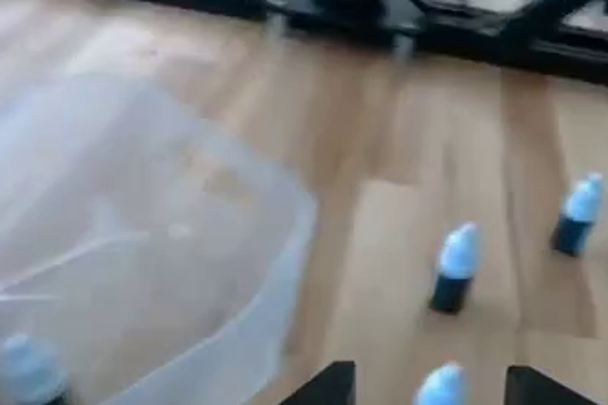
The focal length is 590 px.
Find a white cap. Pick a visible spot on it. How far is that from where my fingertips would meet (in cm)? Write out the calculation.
Where the fingertips would meet: at (442, 395), depth ~ 11.0 cm
White cap: at (462, 241), depth ~ 28.3 cm
Ahead = object depth - fingertip depth = 28.3 - 11.0 = 17.3 cm
Right of the fingertips ~ 2.6 cm
Down from the fingertips ~ -4.3 cm
Distance = sqrt(ahead**2 + right**2 + down**2) = sqrt(17.3**2 + 2.6**2 + (-4.3)**2) = 18.0 cm
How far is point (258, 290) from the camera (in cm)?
29.4
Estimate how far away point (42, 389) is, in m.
0.210
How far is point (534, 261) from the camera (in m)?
0.343
